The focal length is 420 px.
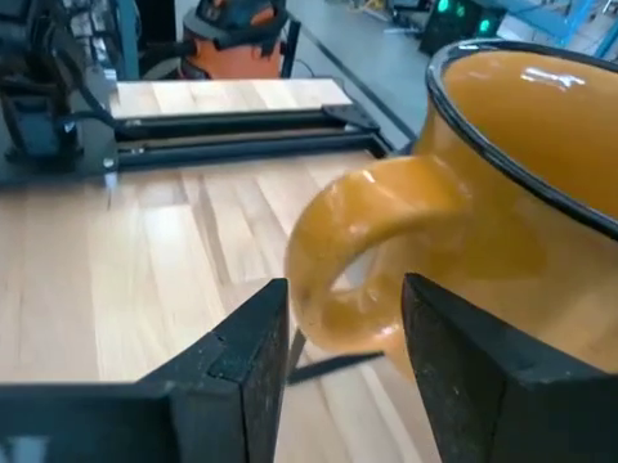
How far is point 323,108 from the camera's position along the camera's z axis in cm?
54.5

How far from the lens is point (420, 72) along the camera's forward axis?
2959 millimetres

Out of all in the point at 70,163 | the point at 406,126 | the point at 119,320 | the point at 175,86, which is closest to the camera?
the point at 119,320

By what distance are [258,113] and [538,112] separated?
1.338 feet

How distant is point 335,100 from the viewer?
61.5 cm

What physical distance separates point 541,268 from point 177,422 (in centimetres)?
8.9

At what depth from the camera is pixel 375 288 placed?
0.14m

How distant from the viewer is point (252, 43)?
5.861ft

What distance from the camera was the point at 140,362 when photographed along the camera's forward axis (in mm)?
286

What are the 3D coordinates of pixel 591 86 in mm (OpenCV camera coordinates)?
(98, -50, 146)

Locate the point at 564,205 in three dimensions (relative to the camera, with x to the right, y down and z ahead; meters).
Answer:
(0.052, -0.005, 0.086)

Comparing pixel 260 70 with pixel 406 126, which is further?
pixel 406 126

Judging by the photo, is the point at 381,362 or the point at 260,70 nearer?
the point at 381,362

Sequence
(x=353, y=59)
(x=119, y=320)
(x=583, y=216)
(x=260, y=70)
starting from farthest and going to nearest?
(x=353, y=59) > (x=260, y=70) > (x=119, y=320) > (x=583, y=216)

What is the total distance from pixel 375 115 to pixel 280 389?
243.4 centimetres

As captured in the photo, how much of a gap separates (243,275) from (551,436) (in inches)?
12.53

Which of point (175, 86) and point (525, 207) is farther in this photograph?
point (175, 86)

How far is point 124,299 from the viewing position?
319 mm

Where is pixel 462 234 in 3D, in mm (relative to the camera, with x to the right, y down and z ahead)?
(39, 1, 107)

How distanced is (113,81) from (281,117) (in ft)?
0.71

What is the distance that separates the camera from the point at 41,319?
29.3 centimetres

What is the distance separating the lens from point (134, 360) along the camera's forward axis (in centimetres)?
28.6

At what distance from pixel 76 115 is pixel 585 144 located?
1.309ft
